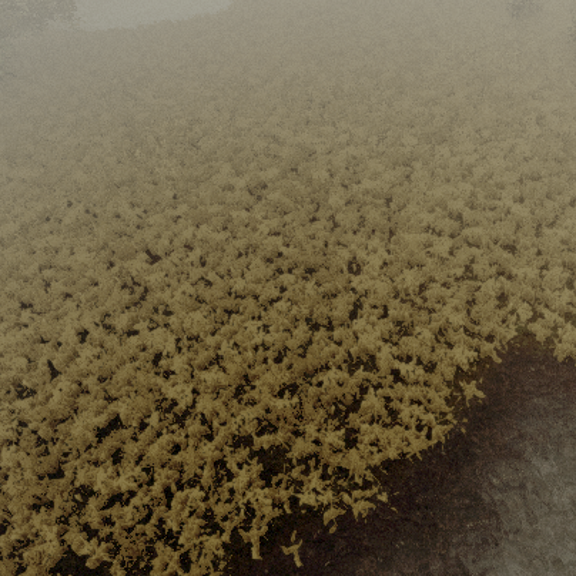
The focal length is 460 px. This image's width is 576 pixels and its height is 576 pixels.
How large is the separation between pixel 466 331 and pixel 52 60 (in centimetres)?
3312

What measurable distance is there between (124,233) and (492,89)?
15.8m

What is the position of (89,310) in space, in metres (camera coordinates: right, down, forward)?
(-5.69, 0.55, 13.41)

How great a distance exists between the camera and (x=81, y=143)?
2101 cm

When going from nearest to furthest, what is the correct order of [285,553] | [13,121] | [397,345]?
[285,553]
[397,345]
[13,121]

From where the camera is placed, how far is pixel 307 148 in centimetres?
1730

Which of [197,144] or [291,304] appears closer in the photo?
[291,304]

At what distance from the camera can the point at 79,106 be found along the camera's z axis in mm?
23765

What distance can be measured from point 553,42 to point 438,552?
21.8m

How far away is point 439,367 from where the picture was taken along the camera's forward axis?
33.2 feet

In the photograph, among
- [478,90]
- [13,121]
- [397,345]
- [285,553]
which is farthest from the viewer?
[13,121]

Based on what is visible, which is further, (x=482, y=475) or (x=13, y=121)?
(x=13, y=121)

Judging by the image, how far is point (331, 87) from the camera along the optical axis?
67.9 ft

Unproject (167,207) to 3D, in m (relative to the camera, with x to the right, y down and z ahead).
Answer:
(-4.26, -2.93, 16.08)

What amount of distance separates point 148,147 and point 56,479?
14.1 metres

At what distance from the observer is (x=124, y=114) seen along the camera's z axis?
73.3 ft

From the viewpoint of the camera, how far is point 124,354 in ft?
38.7

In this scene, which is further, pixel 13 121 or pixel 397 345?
pixel 13 121

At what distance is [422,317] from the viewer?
10.9m

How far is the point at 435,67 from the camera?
20.1m

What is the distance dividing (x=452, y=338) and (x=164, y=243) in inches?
355

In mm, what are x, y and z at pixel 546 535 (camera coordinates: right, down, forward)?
(4327, 4065, 8033)
